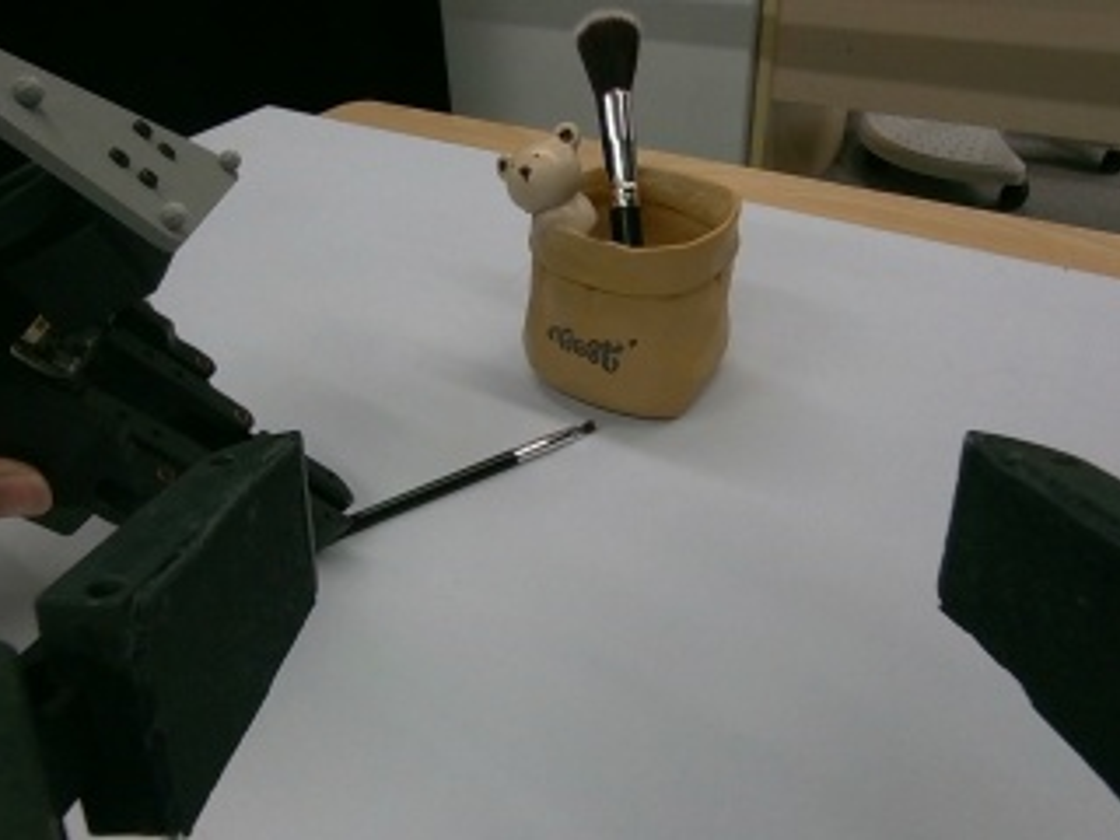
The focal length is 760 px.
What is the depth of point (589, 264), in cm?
26.6
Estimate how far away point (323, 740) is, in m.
0.21
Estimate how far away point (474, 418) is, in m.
0.31
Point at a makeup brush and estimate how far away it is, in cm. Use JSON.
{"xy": [617, 36], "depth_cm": 29.3}
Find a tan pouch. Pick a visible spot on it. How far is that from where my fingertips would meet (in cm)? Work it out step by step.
Where the fingertips would meet: at (618, 464), depth ≈ 11.2 cm
Tan pouch: at (628, 306), depth ≈ 26.9 cm
Forward = object depth − fingertip depth = 26.9 − 11.2 = 15.7 cm
Right of the fingertips ≈ 1.6 cm
Down from the fingertips ≈ -4.7 cm
Distance = √(forward² + right² + down²) = √(15.7² + 1.6² + (-4.7)²) = 16.5 cm
